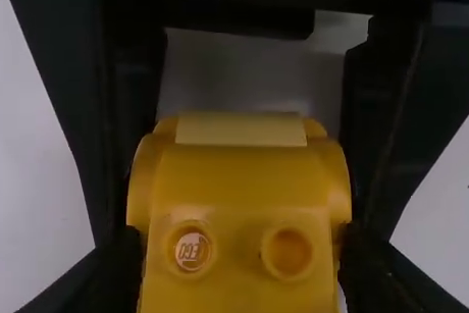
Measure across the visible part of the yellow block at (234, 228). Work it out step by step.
Actual size ≈ 4.4 cm
Edge pixels: (138, 228), (341, 228)
Size in the image = 341 - 138 = 203 px
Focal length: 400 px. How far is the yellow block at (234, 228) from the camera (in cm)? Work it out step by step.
Depth = focal length × actual size / size in the image = 400 × 4.4 / 203 = 8.7 cm
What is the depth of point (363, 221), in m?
0.097
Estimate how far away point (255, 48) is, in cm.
14.8
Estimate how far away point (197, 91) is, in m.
0.141
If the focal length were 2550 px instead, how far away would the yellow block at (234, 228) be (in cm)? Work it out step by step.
Depth = focal length × actual size / size in the image = 2550 × 4.4 / 203 = 55.3 cm
